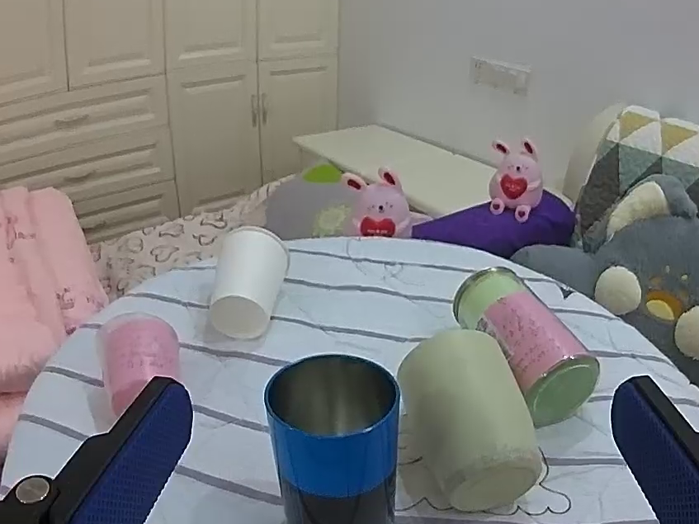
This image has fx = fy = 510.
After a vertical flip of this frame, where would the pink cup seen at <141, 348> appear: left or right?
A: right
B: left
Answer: B
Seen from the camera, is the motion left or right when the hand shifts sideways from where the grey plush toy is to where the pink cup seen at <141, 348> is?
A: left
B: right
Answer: A
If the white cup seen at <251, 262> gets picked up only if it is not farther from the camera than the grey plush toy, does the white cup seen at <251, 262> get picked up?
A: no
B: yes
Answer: B
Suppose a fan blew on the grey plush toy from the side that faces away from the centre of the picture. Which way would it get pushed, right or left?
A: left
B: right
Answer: A
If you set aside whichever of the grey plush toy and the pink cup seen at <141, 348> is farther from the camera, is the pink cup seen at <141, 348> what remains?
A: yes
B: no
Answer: A
